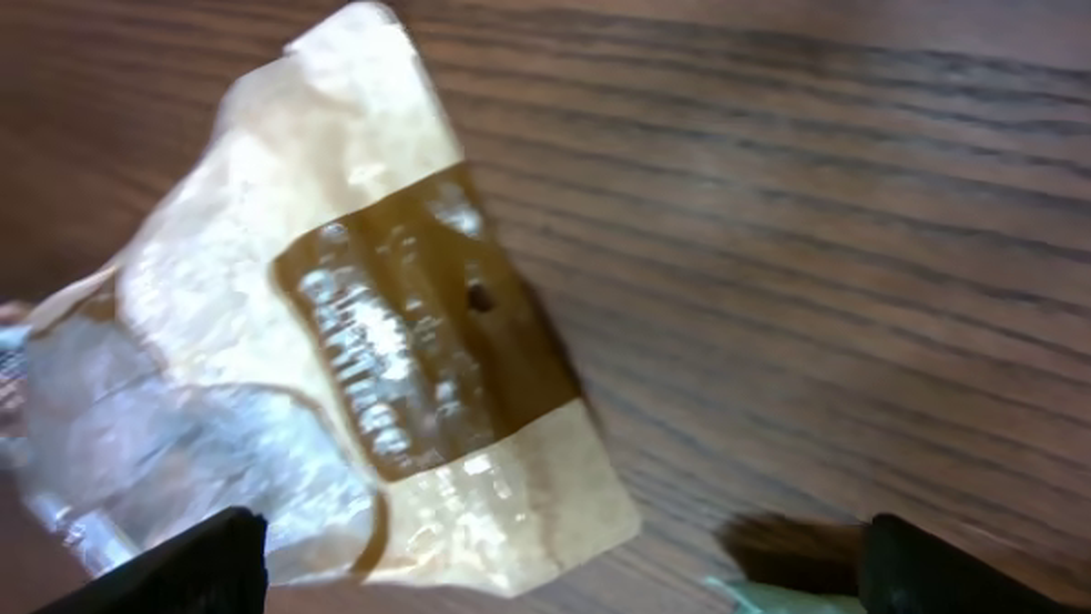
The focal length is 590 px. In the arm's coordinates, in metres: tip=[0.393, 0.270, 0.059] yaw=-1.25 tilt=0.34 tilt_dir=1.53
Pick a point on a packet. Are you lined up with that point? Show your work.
Packet: pixel (299, 367)
Going straight down, the gripper lands at: (654, 387)
Error right in the image ≈ -0.099 m
Error up in the image ≈ -0.001 m
Image right, in the arm's axes = (cos(yaw), sin(yaw)) = (cos(-1.25), sin(-1.25)) = (0.315, -0.949)
Image up, in the arm's axes = (-sin(yaw), cos(yaw)) = (0.949, 0.315)
Move = error right · image right + error up · image up = -0.099 · (0.315, -0.949) + (-0.001) · (0.949, 0.315) = (-0.032, 0.094) m
New position = tip + move = (0.393, 0.270) + (-0.032, 0.094) = (0.361, 0.364) m
Distance to move = √((-0.032)² + 0.094²) = 0.099 m
Lined up (within 0.02 m)? 0.099 ≥ 0.02, so no
